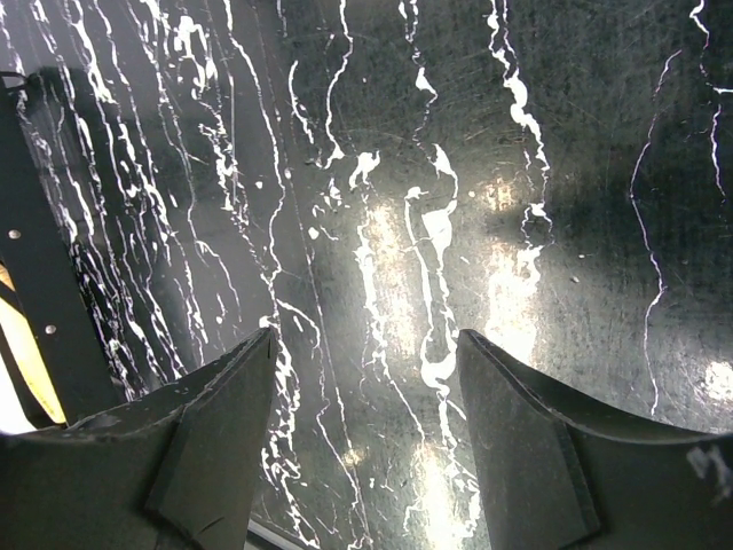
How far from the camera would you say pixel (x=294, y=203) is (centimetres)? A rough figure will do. Pixel (x=294, y=203) has a depth from the camera of 25 centimetres.
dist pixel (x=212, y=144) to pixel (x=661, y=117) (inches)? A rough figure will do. The distance of pixel (x=212, y=144) from pixel (x=661, y=117) is about 10 inches.
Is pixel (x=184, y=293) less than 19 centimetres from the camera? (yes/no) No.
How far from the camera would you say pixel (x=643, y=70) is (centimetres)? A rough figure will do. The distance from the camera to pixel (x=643, y=70) is 14 centimetres.
